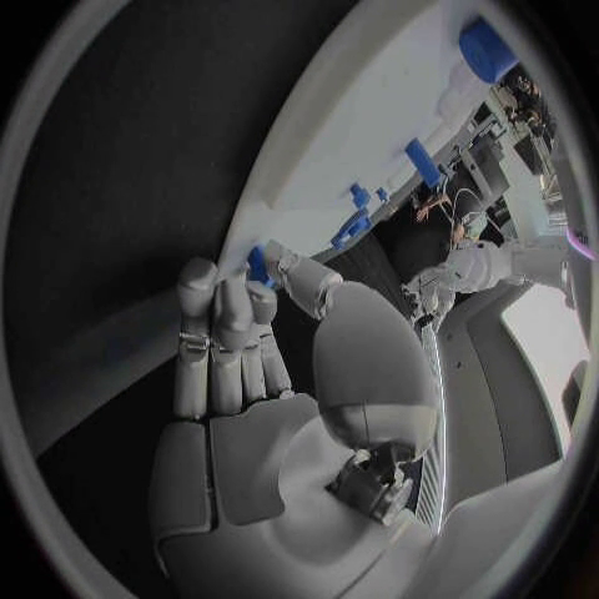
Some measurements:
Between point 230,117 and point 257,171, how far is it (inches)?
Approximately 1.0 inches.
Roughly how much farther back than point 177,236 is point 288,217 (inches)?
Approximately 2.1 inches.
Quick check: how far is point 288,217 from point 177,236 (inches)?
Approximately 3.1 inches.
